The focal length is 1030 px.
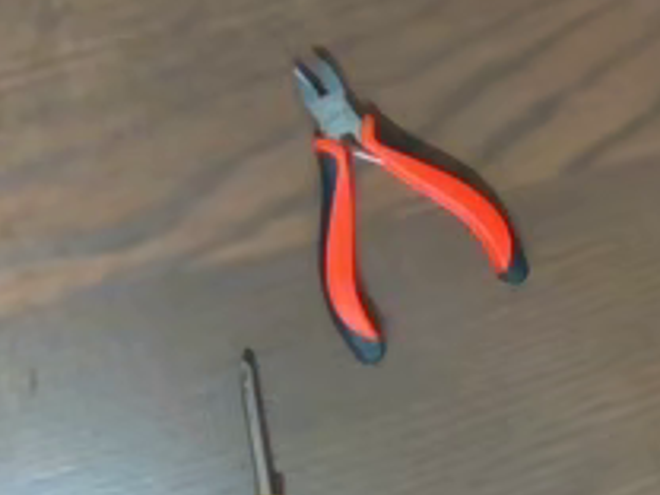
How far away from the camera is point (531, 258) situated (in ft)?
1.259

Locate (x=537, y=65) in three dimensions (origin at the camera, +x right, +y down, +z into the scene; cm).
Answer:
(7.6, -6.6, 38.4)

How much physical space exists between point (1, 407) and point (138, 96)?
123 mm

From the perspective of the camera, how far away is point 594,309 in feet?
1.264

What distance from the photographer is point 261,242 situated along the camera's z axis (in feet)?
1.233

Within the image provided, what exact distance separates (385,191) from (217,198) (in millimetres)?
61

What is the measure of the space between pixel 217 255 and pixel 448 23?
119mm

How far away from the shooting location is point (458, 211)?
374mm

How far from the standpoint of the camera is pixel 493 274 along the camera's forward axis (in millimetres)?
382

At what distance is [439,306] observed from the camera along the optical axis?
1.249ft

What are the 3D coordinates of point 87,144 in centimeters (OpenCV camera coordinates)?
(-8.8, -3.7, 37.1)

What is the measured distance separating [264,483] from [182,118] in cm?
13.6

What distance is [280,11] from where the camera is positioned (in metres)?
0.377

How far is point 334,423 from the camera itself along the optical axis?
0.377 meters

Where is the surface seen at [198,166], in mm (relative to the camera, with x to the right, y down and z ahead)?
(-48, -29, 374)

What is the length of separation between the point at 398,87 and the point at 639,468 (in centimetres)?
16.8

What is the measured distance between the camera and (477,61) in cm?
38.3

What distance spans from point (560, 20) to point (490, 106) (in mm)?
41
